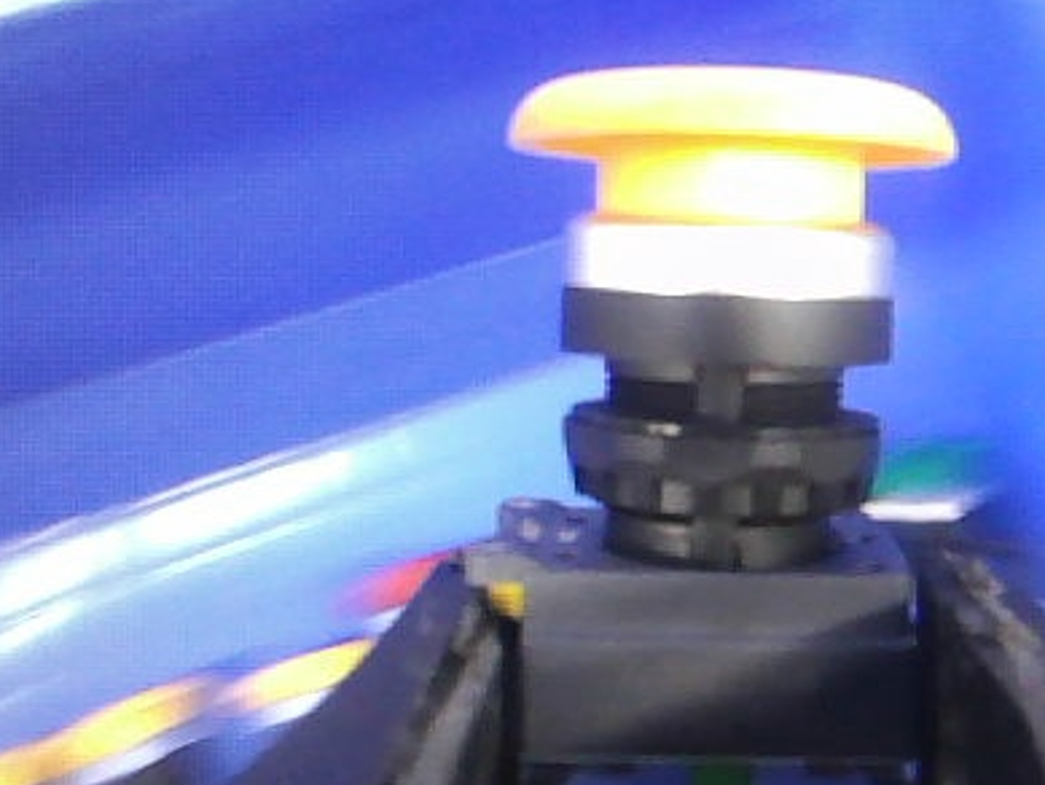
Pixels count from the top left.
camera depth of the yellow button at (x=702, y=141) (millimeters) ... 96
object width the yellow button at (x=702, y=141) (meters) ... 0.01
